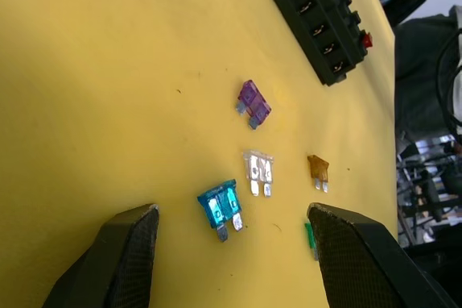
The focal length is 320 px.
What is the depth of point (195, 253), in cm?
10.4
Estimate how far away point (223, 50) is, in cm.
14.8
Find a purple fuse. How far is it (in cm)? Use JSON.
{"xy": [251, 101], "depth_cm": 14.8}
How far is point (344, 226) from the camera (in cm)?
7.4
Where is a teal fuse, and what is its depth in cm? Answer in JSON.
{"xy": [219, 201], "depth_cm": 11.2}
